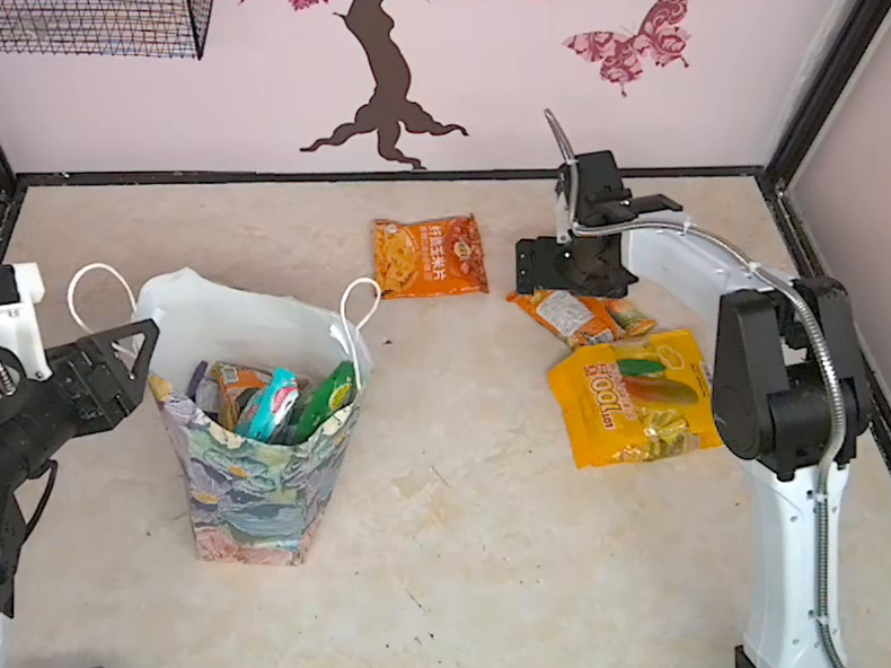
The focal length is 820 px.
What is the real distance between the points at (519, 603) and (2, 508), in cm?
55.9
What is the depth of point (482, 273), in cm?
110.7
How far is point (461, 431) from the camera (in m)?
0.973
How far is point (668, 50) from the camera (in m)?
1.147
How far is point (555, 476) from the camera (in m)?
0.937
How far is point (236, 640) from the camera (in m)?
0.826
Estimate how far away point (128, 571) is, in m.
0.867
